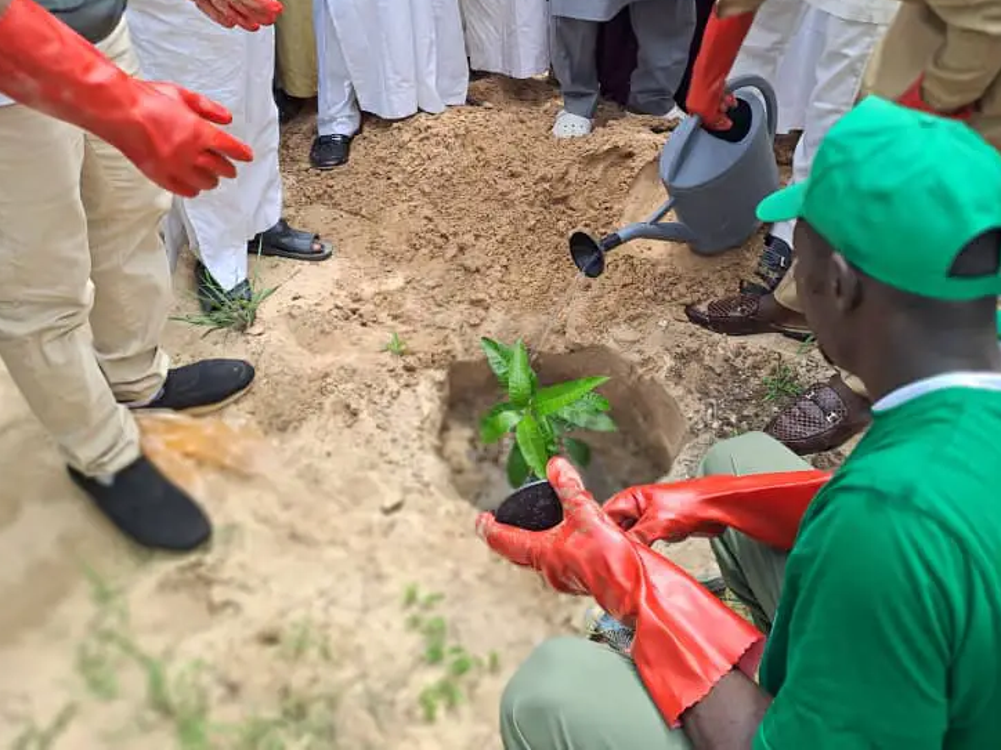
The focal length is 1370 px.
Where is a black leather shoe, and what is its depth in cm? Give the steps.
Pixel: (147, 507)
Edge pixels: (67, 467), (209, 539)
Size in the image = sqrt((209 - 67)^2 + (539 - 467)^2) = 159 px
Actual size ≈ 25.0 cm
Distance from the camera = focal length * actual size / size in the image = 1370 * 25.0 / 159 = 215.4 cm
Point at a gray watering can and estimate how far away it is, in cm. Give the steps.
Pixel: (705, 183)
Edge pixels: (589, 276), (774, 116)
Size in the image = sqrt((774 - 589)^2 + (276 - 116)^2) = 245 px
Actual size ≈ 44.2 cm
Distance from the camera = focal length * actual size / size in the image = 1370 * 44.2 / 245 = 247.2 cm
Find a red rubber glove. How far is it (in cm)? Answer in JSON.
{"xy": [104, 100], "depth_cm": 164.3}
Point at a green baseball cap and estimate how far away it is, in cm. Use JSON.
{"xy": [906, 200], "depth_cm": 132.2}
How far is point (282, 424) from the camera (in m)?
2.450
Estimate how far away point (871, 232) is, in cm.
133.7
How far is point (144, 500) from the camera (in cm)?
215.1
